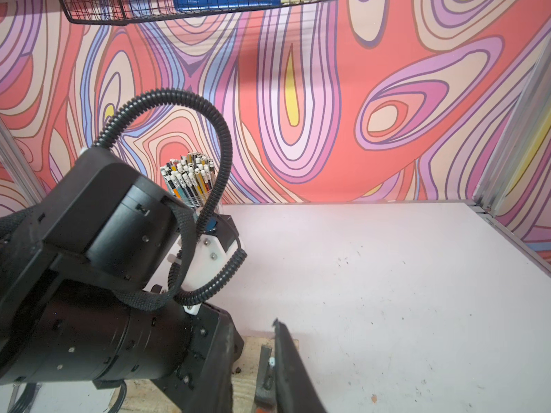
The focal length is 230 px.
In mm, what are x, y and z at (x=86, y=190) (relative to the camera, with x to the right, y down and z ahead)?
(-96, -8, 109)

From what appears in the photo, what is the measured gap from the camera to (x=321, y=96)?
508 mm

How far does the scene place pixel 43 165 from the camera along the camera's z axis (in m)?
0.570

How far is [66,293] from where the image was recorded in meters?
0.121

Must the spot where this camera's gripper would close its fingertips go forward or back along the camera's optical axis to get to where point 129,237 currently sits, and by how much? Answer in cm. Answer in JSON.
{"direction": "forward", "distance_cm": 3.1}

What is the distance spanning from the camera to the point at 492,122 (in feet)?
1.761

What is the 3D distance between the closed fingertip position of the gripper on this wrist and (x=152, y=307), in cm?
9.9

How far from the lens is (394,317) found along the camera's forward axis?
1.121 feet

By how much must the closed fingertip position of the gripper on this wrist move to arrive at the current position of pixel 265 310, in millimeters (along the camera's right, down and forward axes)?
(-10, 95, 252)

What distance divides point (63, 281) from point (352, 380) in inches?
11.87

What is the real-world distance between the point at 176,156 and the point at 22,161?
424 millimetres

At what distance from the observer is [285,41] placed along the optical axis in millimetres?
459

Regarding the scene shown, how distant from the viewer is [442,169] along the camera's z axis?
59.0cm

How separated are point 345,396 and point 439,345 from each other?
0.142 m

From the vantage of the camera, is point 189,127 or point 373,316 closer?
point 373,316

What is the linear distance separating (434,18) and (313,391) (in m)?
0.596

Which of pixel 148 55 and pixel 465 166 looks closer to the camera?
pixel 148 55

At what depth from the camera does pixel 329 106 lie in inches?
20.38

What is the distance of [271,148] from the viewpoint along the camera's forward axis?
1.846 feet

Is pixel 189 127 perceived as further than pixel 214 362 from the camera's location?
Yes

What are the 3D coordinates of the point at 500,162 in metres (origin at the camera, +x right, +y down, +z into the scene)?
(0.491, -0.090, 0.554)

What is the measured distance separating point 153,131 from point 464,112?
69.5cm

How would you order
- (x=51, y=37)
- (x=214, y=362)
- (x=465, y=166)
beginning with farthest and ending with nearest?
(x=465, y=166) > (x=51, y=37) > (x=214, y=362)

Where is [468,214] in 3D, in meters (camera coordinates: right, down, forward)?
(0.410, 0.015, 0.534)

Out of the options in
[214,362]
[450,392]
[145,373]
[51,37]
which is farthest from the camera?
[51,37]

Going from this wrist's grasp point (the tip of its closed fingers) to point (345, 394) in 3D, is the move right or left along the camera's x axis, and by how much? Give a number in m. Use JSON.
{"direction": "right", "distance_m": 0.085}

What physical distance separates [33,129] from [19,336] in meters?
0.678
